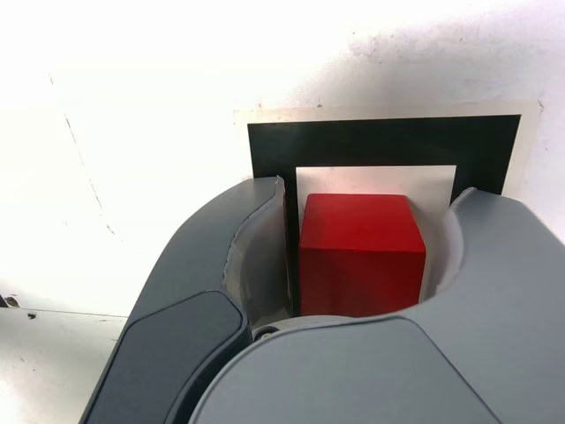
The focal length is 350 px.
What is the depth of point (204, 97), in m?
0.133
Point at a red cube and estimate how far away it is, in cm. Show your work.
Pixel: (362, 249)
Edge pixels: (299, 255), (425, 255)
Size in the image = 425 - 299 = 126 px
True size ≈ 3.9 cm
Distance from the camera = focal length * true size / size in the image = 350 * 3.9 / 126 = 10.8 cm
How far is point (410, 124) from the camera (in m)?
0.126
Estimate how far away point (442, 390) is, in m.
0.050
